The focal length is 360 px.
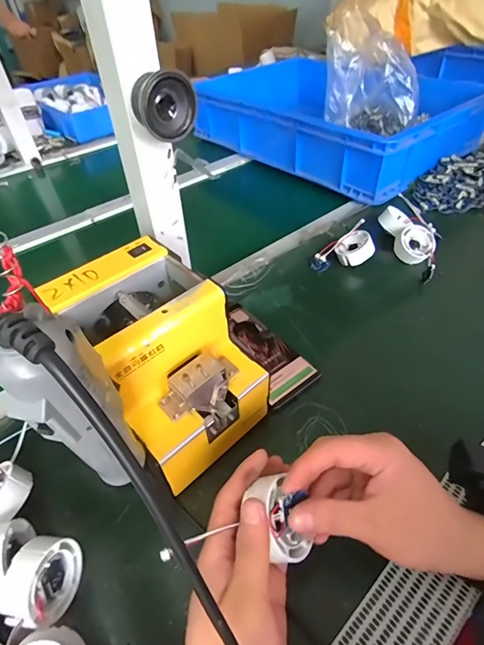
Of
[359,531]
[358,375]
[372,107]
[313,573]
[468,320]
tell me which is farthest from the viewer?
[372,107]

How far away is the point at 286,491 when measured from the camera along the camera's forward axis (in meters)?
0.242

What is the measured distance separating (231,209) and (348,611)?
37.54 inches

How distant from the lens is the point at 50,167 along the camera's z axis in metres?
0.919

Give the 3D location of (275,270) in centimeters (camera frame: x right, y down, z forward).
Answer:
(5.2, -8.0, 56.0)

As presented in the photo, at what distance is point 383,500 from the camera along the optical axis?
0.779 ft

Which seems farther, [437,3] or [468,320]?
[437,3]

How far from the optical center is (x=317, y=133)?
67.5cm

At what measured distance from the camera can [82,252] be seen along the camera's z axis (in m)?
1.059

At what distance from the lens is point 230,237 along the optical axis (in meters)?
1.125

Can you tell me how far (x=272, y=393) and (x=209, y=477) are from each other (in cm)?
10.9

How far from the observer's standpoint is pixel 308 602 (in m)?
0.281

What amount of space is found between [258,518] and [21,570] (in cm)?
17.5

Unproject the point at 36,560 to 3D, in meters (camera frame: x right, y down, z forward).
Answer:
(-0.146, 0.169, 0.259)

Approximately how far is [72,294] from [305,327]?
28.2 cm

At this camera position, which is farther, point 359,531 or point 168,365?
point 168,365

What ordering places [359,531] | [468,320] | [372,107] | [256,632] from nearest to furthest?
[256,632] → [359,531] → [468,320] → [372,107]

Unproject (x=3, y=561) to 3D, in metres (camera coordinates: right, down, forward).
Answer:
(-0.173, 0.173, 0.264)

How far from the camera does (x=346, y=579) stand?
0.962ft

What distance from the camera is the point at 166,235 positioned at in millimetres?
418

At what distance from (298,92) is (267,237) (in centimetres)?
41.9

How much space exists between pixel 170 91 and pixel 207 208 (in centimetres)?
80.1
